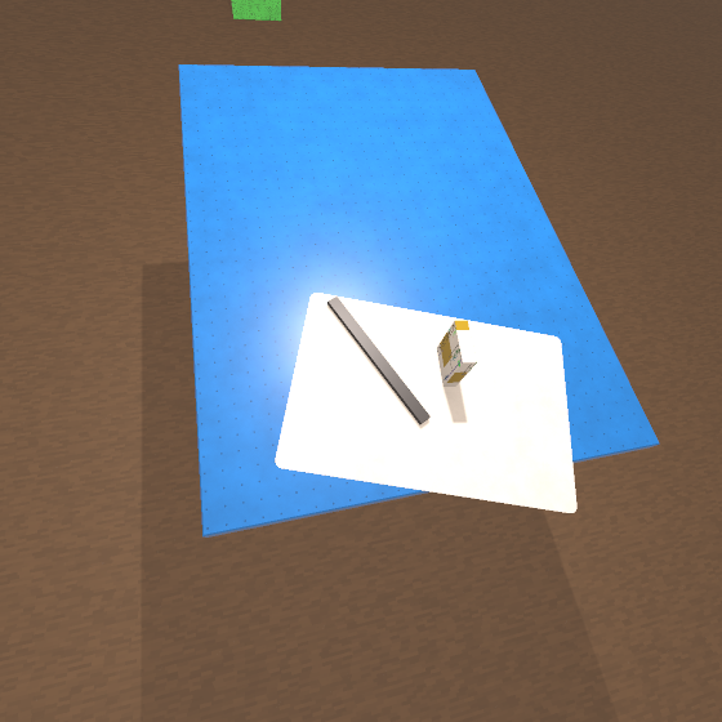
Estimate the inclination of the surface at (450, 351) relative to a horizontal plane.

90°

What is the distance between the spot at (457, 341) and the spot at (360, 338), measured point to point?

0.163 metres

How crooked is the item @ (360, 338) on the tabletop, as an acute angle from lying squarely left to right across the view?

54°

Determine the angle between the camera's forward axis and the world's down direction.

27°

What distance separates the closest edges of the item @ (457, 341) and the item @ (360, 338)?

0.056 metres

